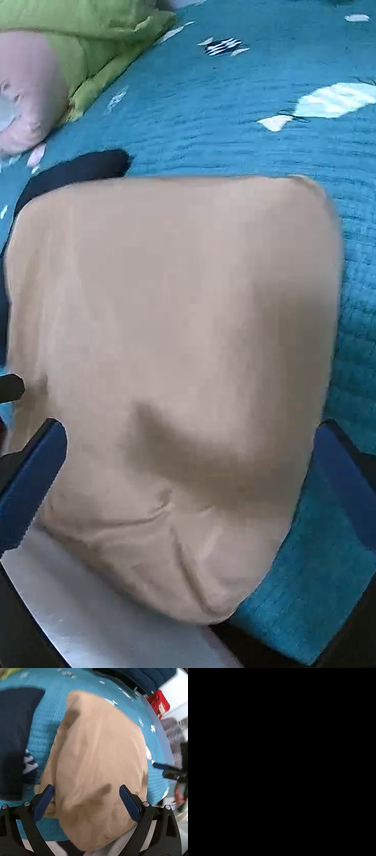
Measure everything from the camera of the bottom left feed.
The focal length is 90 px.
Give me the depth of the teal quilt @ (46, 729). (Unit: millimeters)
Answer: Its depth is about 187 millimeters.
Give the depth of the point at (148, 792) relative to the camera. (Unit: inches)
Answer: The depth is 13.5 inches.
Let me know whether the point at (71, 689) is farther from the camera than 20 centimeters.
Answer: yes
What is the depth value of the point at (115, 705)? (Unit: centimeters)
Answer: Depth: 38.6 centimeters.
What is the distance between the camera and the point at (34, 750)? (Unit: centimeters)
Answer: Around 16.2 centimeters.
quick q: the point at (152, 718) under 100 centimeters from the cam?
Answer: yes
